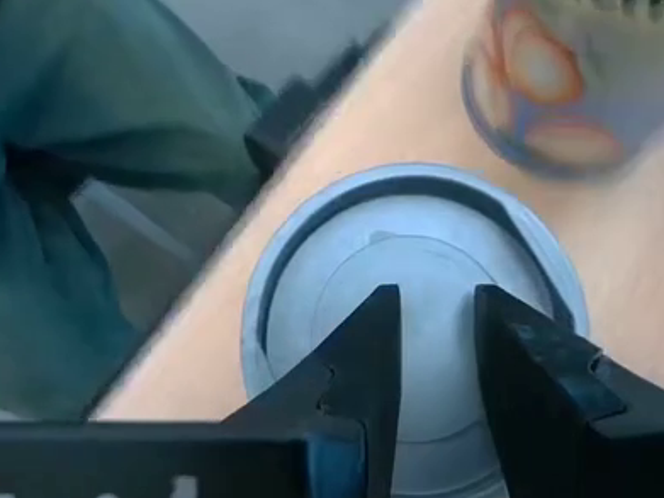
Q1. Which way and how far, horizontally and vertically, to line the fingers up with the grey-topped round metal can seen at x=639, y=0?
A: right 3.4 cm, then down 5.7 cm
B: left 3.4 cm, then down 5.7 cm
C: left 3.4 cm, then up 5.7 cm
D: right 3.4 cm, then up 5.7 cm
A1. D

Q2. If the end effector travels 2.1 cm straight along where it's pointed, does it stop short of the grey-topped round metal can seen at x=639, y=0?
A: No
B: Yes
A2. A

